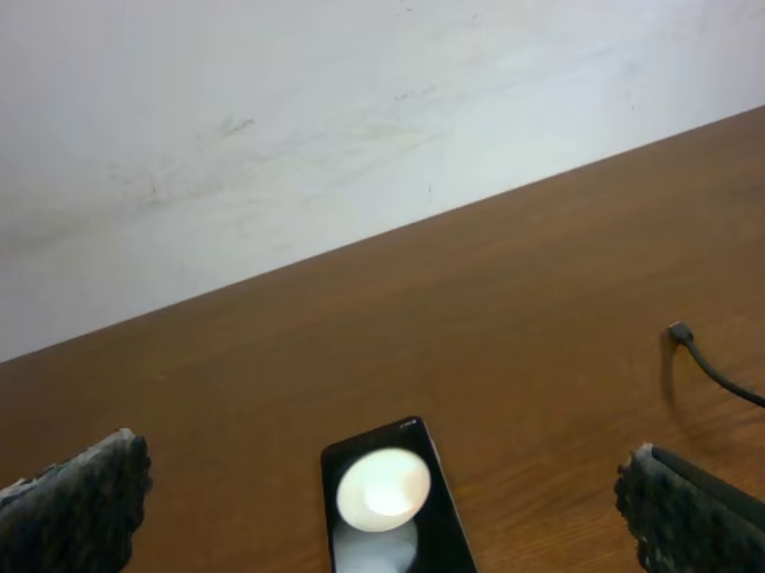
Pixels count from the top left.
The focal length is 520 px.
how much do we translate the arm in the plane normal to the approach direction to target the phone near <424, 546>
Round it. Right by 1 in, then down by 7 in
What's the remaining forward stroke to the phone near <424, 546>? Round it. 4 in
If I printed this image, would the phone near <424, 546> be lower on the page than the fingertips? Yes
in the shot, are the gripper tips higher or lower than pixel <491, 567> Higher
